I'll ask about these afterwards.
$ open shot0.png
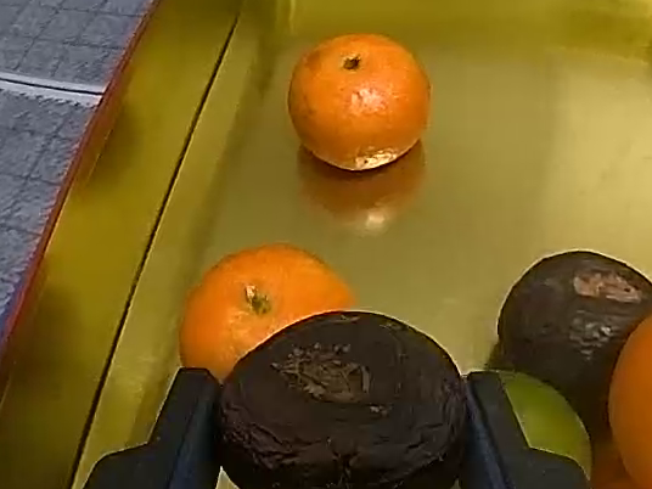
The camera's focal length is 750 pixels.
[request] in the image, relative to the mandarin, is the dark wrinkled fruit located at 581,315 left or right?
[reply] right
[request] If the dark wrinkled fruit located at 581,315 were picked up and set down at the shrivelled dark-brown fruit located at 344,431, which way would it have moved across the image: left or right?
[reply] left
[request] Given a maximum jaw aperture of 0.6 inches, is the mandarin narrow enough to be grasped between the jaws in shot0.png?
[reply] no
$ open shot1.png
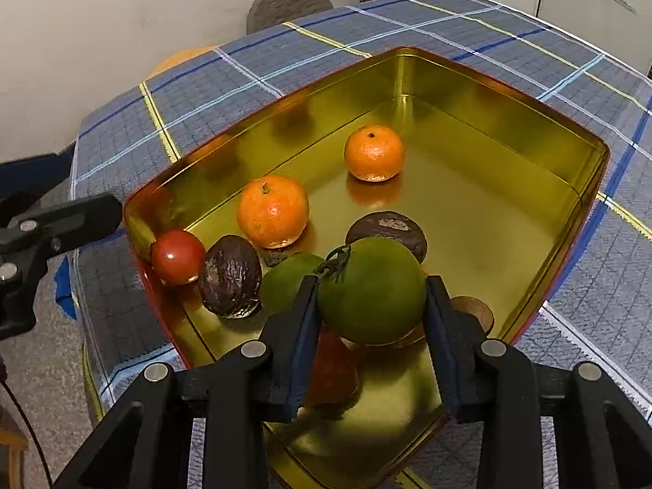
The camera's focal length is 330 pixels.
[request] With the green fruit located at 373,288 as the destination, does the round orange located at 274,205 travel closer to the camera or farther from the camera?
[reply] closer
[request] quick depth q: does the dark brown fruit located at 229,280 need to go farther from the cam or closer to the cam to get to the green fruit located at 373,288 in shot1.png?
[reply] closer
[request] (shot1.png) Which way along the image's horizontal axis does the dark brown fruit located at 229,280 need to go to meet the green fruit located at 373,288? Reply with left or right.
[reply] right
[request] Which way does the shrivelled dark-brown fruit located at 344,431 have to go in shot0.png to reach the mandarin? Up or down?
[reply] up
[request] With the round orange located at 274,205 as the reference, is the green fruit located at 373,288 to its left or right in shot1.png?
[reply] right
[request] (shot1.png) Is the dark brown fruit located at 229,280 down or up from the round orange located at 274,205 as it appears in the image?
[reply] down
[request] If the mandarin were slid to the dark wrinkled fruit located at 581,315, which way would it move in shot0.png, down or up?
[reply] down
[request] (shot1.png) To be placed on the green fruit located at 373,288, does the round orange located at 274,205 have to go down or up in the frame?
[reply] down
